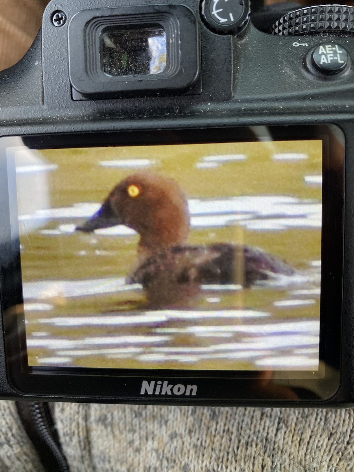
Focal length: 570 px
Operator: Quick check: width of the camera lcd screen near (x=172, y=255)? Roughly is fine.
Robot: 6 cm.
